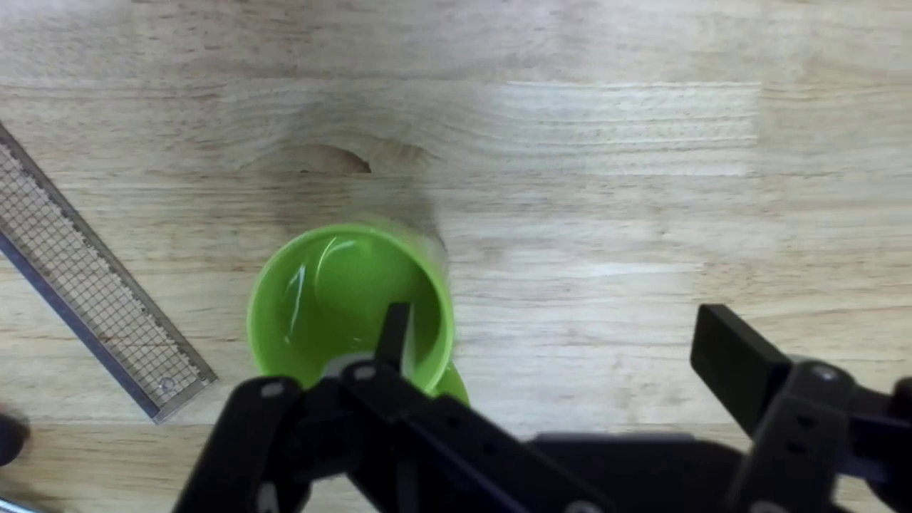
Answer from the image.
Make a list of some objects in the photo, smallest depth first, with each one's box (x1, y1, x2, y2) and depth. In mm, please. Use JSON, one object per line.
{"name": "metal ruler", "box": [0, 125, 217, 423], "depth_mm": 300}
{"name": "black plastic part", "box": [0, 415, 28, 467], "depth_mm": 316}

